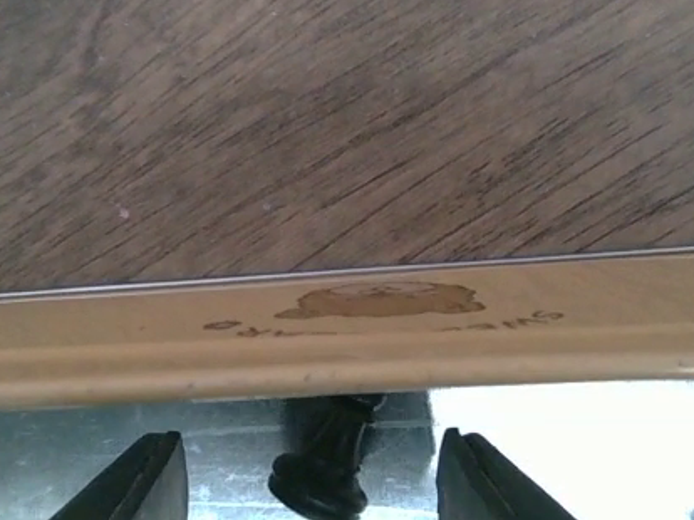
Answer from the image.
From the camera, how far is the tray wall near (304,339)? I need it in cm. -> 6.5
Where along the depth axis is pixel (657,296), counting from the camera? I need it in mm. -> 76
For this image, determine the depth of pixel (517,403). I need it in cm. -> 11.1
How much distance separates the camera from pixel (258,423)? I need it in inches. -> 4.4
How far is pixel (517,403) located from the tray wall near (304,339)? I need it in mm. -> 58
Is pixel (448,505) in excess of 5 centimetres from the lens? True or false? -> true
